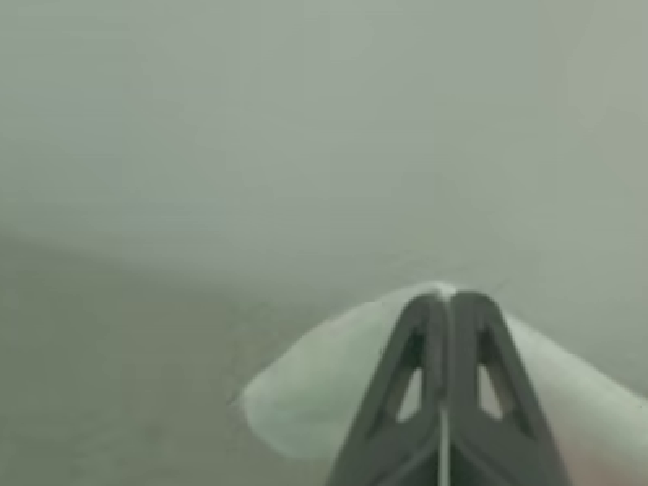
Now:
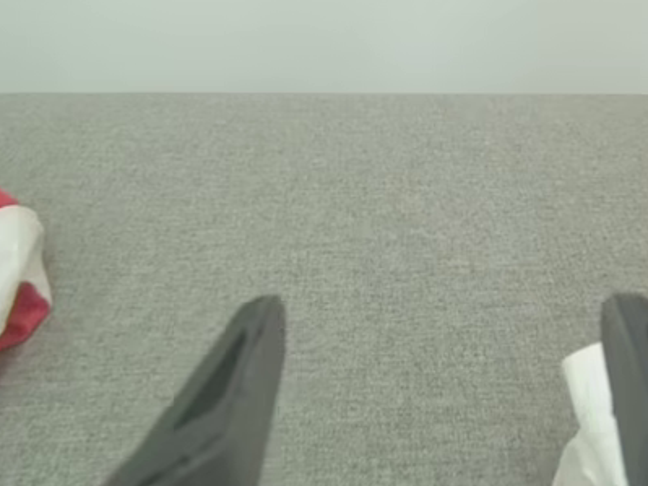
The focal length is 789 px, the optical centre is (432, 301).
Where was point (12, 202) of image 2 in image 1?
out of view
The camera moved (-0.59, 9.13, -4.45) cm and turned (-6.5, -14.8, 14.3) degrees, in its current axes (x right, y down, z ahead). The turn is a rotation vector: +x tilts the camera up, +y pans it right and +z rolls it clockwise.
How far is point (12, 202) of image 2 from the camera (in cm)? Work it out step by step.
In image 1: out of view, so can't triangulate
Depth by eye ≈ 26.7 cm
